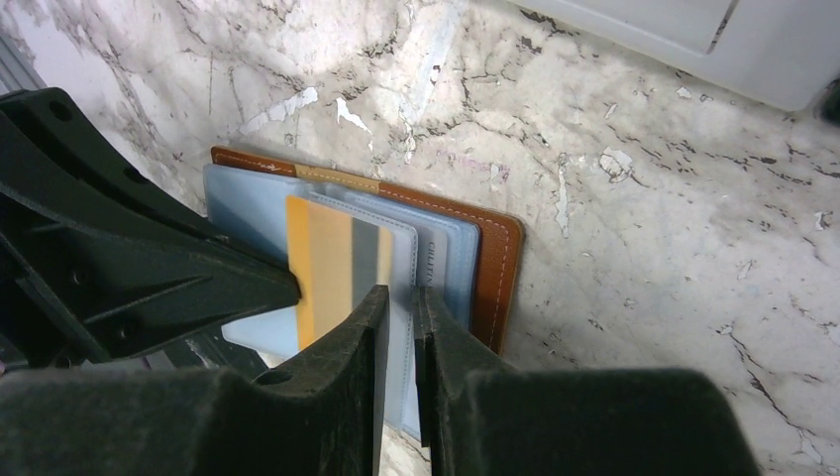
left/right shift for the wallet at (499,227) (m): right 0.03
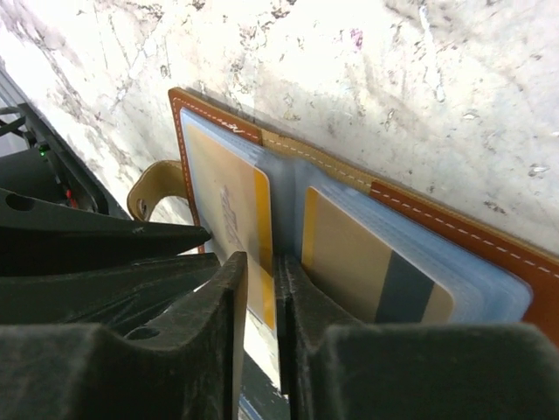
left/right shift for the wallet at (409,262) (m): right 0.04
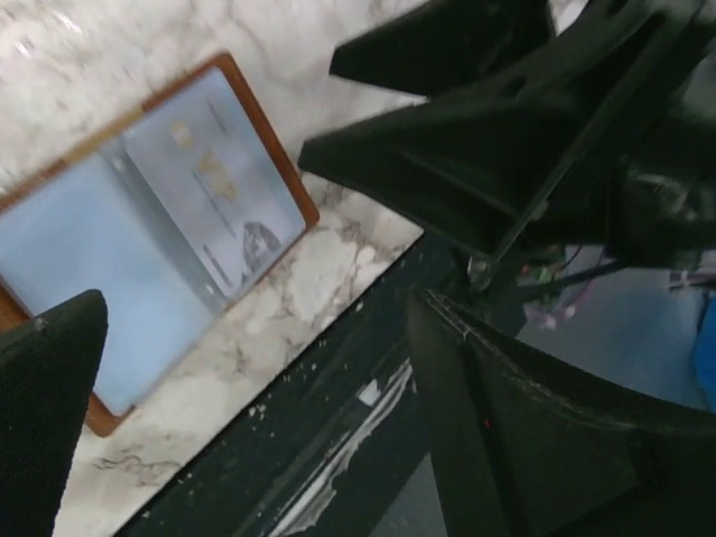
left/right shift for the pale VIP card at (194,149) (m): left 0.03
